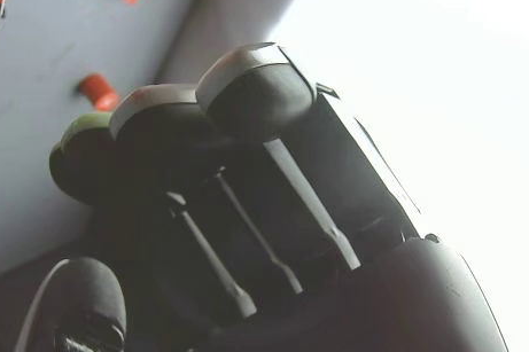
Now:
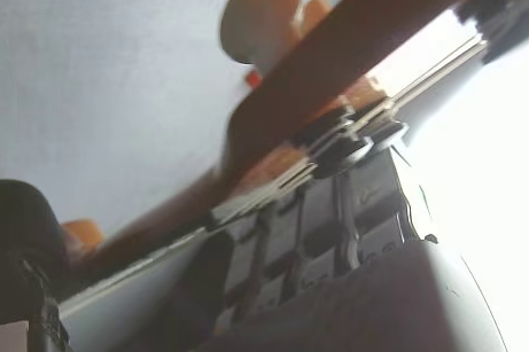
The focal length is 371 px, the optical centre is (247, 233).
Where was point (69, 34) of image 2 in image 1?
out of view
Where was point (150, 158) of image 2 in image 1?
[25, 42]
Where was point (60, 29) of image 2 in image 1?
out of view
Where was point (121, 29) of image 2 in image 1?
out of view
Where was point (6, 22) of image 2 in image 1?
out of view
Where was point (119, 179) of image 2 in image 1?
out of view
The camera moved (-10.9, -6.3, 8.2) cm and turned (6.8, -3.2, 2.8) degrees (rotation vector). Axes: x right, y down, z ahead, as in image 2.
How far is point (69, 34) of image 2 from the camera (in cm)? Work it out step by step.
In image 1: out of view, so can't triangulate
Depth by eye ~ 14.8 cm
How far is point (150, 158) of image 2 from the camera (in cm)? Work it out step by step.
In image 1: (25, 42)
Lens distortion: small
Corrected for the turn = (25, 42) rotated by (-6.8, 3.2, -2.8) degrees = (55, 109)
Parallax in x = 55 - 150 = -95 px
Pixels from centre = 55 - 247 = -192 px
Depth = (focal length * move right - pixels from centre * move ahead) / parallax = (371 * (-10.9) - (-192) * 8.2) / (-95) = (-4043.9 - (-1574.4)) / (-95) = -2469.5 / (-95) = 26.0 cm
